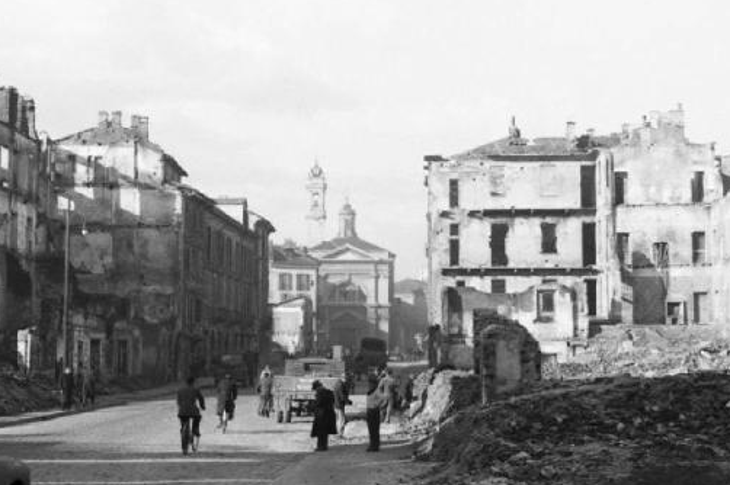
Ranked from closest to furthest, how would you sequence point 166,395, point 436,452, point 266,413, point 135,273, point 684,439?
point 684,439, point 436,452, point 266,413, point 166,395, point 135,273

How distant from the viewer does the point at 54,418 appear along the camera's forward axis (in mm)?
32100

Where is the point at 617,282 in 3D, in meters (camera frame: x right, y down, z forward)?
(14.07, 2.23, 62.66)

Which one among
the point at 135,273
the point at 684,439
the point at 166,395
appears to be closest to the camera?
the point at 684,439

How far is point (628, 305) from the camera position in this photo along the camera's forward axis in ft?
206

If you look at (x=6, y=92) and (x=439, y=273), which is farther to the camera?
(x=439, y=273)

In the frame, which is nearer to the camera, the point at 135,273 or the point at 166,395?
the point at 166,395

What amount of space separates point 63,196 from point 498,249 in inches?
993

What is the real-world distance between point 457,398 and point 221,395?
5.43 m

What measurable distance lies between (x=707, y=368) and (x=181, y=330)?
29.9 metres

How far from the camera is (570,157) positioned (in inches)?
2625

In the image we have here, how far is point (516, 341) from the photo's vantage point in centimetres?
2371

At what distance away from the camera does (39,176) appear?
52130mm

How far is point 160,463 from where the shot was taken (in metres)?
18.9

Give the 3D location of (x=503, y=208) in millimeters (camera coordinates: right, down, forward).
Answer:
(8232, -2026, 66559)

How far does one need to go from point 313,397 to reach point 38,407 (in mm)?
9547

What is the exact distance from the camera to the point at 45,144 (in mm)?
54574

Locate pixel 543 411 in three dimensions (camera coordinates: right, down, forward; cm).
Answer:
(283, 269, 1791)

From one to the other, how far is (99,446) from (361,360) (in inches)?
1800

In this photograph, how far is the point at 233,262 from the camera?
75453mm

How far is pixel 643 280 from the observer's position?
63.9m

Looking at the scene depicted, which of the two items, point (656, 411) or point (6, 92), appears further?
point (6, 92)

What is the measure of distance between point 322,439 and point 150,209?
39747 millimetres
